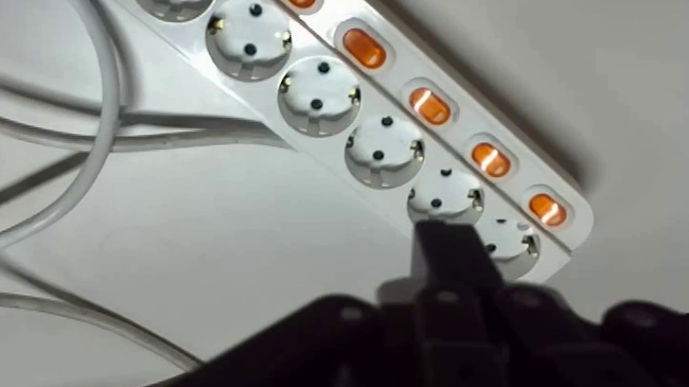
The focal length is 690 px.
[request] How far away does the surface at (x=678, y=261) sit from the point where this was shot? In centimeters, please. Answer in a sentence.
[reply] Measured from the camera, the surface at (x=678, y=261) is 41.7 centimeters away.
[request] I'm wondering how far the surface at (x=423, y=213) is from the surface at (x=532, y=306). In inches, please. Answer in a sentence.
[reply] The vector from the surface at (x=532, y=306) to the surface at (x=423, y=213) has a length of 9.6 inches.
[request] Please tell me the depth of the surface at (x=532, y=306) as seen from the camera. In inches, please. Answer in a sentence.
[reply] The surface at (x=532, y=306) lies at roughly 5.0 inches from the camera.
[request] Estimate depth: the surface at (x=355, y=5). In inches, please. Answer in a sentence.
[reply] The depth of the surface at (x=355, y=5) is 12.2 inches.
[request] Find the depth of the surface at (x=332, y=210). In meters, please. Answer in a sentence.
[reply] Looking through the camera, the surface at (x=332, y=210) is about 0.396 meters away.
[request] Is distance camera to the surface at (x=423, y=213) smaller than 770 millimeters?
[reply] Yes
